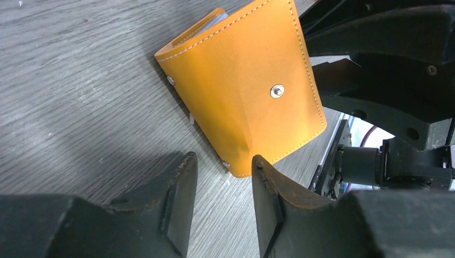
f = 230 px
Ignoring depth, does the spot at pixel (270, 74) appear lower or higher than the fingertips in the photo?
higher
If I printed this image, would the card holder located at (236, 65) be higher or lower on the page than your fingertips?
higher
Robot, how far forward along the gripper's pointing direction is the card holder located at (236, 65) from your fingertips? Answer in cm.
2.2
